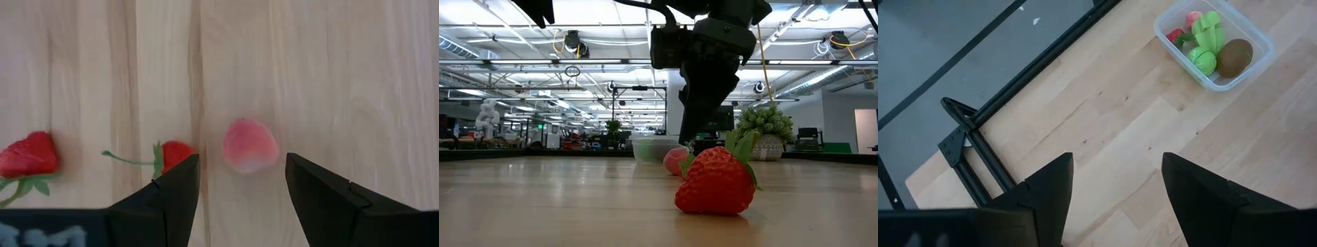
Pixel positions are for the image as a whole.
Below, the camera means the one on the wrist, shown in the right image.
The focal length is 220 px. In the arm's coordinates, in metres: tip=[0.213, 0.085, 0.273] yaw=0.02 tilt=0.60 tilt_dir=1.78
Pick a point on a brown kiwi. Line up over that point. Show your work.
Brown kiwi: pixel (1235, 57)
Going straight down, the gripper lands at: (1127, 176)
Gap right in the image ≈ 0.178 m
Gap up in the image ≈ 0.180 m
Image right, in the arm's axes = (cos(yaw), sin(yaw)) = (cos(0.02), sin(0.02)) = (1.000, 0.020)
Image up, in the arm's axes = (-sin(yaw), cos(yaw)) = (-0.020, 1.000)
Move = gap right × image right + gap up × image up = 0.178 × (1.000, 0.020) + 0.180 × (-0.020, 1.000) = (0.174, 0.184) m
New position = tip + move = (0.213, 0.085) + (0.174, 0.184) = (0.387, 0.269) m
Length of the move = √(0.174² + 0.184²) = 0.253 m
Lined up to begin with (within 0.02 m)? 0.253 ≥ 0.02, so no
